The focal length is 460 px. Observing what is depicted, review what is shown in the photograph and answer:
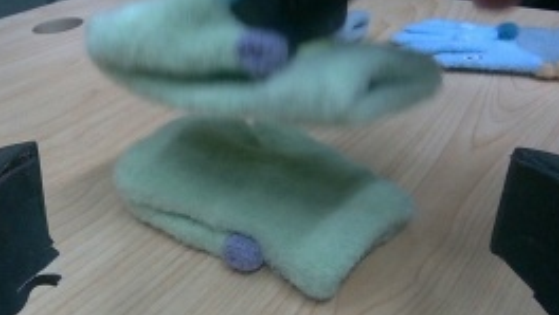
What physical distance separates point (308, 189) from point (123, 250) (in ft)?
0.255

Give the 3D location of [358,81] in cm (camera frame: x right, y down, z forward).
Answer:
(2.3, -2.2, 13.8)

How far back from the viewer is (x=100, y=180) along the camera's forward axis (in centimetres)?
21.9

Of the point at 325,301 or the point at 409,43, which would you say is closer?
the point at 325,301

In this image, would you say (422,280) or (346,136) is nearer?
(422,280)

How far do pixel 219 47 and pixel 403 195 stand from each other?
9.4cm

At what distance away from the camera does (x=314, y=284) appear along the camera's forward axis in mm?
156

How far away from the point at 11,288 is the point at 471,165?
0.207 metres

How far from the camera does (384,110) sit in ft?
0.473

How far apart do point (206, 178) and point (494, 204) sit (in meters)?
0.122

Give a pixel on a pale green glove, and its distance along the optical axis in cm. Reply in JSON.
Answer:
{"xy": [244, 66], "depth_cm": 14.1}

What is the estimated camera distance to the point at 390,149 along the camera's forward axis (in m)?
0.241

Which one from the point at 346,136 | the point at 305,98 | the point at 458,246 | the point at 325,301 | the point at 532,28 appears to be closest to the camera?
the point at 305,98

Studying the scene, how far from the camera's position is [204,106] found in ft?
0.483

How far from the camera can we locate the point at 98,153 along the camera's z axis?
0.239m

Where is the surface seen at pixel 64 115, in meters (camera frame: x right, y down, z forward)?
(-0.136, -0.027, 0.276)

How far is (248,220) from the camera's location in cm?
17.0

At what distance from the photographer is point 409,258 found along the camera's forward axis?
7.04 inches
